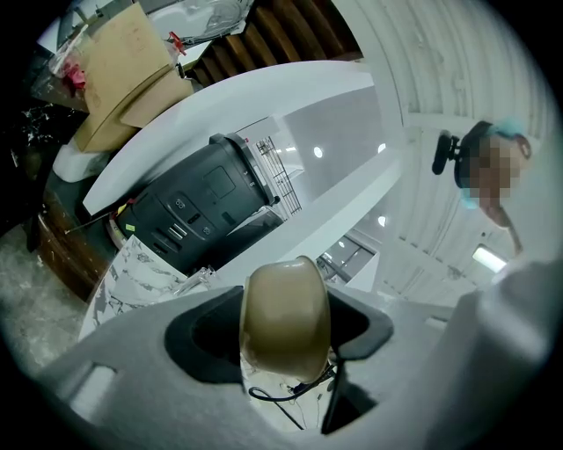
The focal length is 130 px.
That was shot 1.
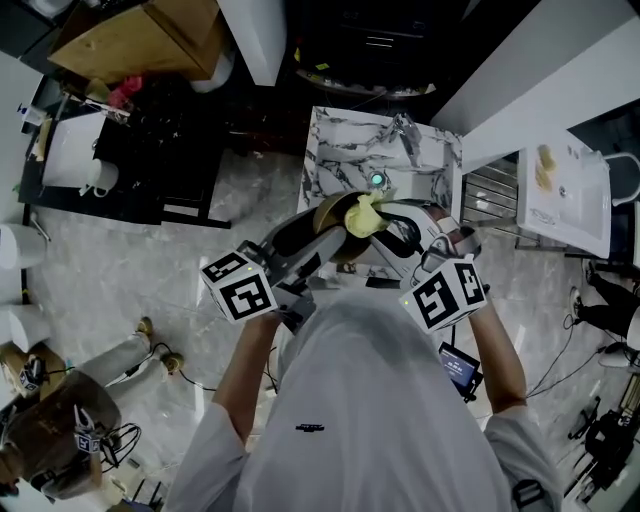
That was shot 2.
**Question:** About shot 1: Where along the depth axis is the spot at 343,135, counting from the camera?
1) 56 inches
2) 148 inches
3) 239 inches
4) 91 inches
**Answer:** 2

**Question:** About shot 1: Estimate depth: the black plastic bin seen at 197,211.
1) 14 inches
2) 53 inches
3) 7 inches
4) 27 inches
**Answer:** 4

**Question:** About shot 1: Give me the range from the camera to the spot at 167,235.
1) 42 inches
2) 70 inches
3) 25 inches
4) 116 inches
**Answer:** 3

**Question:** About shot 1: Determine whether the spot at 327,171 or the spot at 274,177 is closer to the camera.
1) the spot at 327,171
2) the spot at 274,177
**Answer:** 1

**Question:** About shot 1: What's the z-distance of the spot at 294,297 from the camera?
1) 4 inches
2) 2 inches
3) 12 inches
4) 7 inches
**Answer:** 1

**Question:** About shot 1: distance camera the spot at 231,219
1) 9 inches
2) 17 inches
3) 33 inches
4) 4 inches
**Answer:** 3

